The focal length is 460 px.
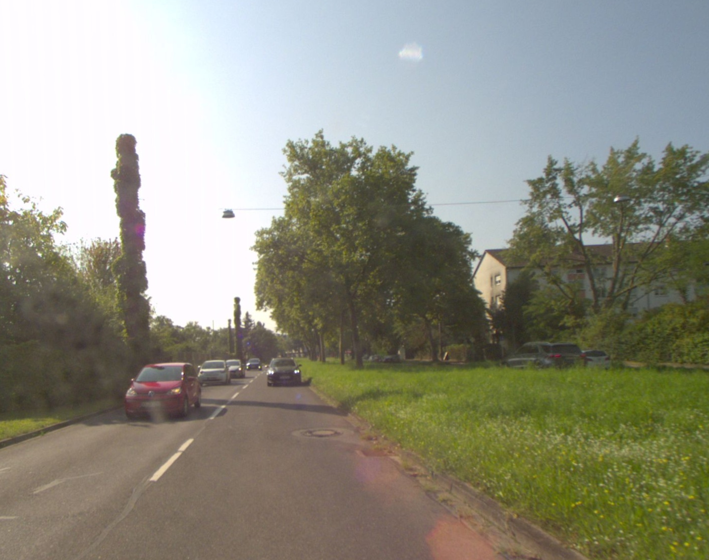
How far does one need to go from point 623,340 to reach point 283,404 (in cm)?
3067

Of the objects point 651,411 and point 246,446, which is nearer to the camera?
point 246,446

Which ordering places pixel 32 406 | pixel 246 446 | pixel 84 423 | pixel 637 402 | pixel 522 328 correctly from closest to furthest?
pixel 246 446
pixel 637 402
pixel 84 423
pixel 32 406
pixel 522 328

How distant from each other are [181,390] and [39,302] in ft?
26.2

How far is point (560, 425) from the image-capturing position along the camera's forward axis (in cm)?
657

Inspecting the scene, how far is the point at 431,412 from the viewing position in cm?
865

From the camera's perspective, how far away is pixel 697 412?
7848 millimetres

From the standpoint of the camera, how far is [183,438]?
28.7 ft

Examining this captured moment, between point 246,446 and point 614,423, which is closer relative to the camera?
point 614,423

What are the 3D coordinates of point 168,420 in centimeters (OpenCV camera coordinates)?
(-501, 370, 1127)

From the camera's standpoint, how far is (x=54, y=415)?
11.8 m

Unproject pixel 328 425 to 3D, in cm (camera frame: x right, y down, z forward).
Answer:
(-70, 361, 1120)

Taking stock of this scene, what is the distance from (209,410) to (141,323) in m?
7.80

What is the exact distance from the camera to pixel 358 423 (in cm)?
1052

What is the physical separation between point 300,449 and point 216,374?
19017 millimetres

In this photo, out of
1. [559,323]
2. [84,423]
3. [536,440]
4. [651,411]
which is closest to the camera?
[536,440]

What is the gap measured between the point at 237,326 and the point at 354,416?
206 ft

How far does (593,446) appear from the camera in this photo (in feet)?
20.3

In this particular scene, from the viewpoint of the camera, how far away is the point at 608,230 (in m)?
45.4

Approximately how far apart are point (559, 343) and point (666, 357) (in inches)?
577

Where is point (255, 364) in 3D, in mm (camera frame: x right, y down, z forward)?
(-12578, 10353, 55182)

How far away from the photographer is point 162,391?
36.5 ft
